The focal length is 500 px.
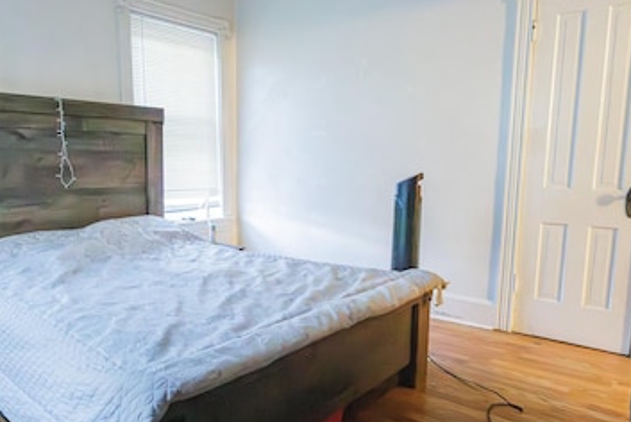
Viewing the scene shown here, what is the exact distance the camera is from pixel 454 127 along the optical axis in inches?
137

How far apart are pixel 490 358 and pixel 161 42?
10.6 feet

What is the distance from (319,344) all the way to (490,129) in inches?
85.6

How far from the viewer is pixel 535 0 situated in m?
3.14

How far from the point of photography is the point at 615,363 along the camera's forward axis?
9.41 feet

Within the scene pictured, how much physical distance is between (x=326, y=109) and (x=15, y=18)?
2.18 m

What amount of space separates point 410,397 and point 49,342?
163 centimetres

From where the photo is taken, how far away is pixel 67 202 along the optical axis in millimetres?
3097

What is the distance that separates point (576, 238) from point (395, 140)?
1336mm

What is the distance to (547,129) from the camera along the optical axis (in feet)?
10.4

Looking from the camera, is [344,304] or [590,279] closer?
[344,304]

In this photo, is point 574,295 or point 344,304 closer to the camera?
point 344,304

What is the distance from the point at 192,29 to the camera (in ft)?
13.4

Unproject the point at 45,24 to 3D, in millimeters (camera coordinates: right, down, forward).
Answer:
(-1705, -1166, 3102)

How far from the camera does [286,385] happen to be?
1.63 m

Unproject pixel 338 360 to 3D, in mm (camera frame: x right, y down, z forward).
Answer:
(83, 574, 1879)

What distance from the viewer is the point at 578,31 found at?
306 cm

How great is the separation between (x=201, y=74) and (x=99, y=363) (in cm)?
329

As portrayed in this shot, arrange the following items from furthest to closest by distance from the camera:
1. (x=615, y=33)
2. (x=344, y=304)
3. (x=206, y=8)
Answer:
(x=206, y=8)
(x=615, y=33)
(x=344, y=304)

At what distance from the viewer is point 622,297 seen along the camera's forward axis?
2991mm

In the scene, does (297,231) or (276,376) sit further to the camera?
(297,231)

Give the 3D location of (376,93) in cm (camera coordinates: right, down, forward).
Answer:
(43, -84, 376)

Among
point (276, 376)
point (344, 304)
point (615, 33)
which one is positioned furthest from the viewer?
point (615, 33)
